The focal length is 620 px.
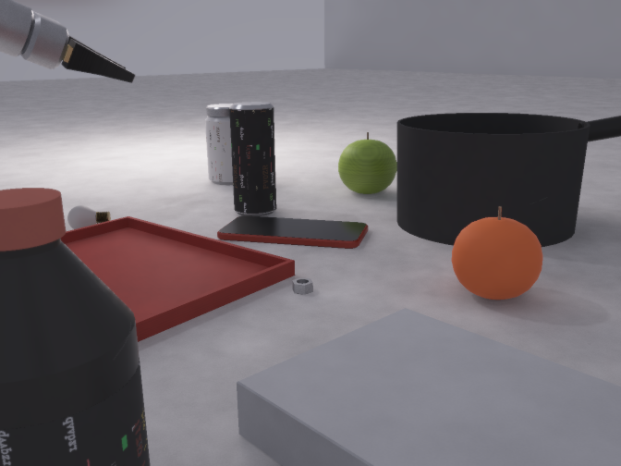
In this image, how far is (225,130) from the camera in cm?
91.0

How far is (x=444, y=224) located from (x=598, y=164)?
551 millimetres

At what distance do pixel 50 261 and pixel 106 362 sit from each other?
0.120 ft

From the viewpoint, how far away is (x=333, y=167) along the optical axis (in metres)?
1.061

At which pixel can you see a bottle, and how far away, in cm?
(30, 349), 18.3 cm

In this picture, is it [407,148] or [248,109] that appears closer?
[407,148]

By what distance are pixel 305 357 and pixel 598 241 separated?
1.409 ft

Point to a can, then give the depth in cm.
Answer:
(253, 158), 73.8 cm

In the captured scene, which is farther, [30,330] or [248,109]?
[248,109]

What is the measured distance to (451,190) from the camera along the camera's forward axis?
62.8 centimetres

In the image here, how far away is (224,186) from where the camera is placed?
3.057 feet

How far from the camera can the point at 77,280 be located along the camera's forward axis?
200mm

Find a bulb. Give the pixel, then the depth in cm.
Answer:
(86, 216), 69.6 cm

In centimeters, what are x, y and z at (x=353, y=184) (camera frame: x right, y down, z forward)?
(5.8, -6.5, 84.4)

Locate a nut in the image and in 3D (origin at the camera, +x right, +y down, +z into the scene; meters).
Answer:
(302, 286), at (-0.007, 0.044, 0.519)

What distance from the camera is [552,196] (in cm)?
62.1

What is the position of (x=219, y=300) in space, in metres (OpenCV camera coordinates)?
(-0.072, 0.053, 0.495)

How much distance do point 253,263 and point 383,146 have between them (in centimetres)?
33.1

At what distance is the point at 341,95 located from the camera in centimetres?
258.7

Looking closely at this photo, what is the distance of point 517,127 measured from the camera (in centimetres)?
76.9
